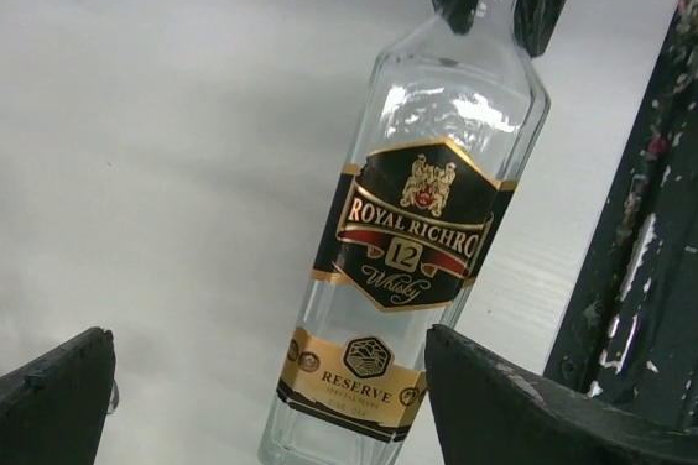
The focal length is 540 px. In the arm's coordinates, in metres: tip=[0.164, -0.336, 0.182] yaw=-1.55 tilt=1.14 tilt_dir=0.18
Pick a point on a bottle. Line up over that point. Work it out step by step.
Bottle: pixel (457, 106)
Spot straight below the gripper: (330, 357)
Error right in the picture ≈ 0.058 m
Error up in the picture ≈ 0.085 m
Picture right, in the arm's axes = (cos(yaw), sin(yaw)) = (cos(-1.55), sin(-1.55)) = (0.021, -1.000)
Picture up, in the arm's axes = (-sin(yaw), cos(yaw)) = (1.000, 0.021)
Move = error right * picture right + error up * picture up = 0.058 * (0.021, -1.000) + 0.085 * (1.000, 0.021) = (0.086, -0.056) m
New position = tip + move = (0.164, -0.336) + (0.086, -0.056) = (0.250, -0.392) m
Length of the move = sqrt(0.086^2 + (-0.056)^2) = 0.103 m
Lined up to begin with (within 0.02 m)? 0.103 >= 0.02, so no
